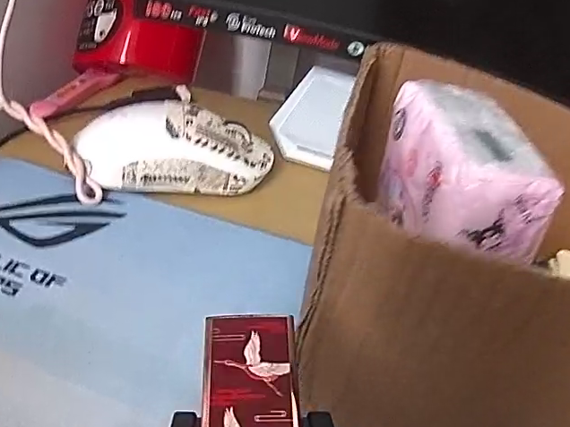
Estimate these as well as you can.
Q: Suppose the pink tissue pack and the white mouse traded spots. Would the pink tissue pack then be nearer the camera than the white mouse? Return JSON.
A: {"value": "no"}
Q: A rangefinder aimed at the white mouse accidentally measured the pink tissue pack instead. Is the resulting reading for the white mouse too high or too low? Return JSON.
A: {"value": "too low"}
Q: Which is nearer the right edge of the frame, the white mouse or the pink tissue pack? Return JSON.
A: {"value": "the pink tissue pack"}
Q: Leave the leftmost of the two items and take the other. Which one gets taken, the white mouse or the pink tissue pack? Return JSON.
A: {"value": "the pink tissue pack"}
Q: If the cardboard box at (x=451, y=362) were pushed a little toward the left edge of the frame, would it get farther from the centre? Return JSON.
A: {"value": "no"}
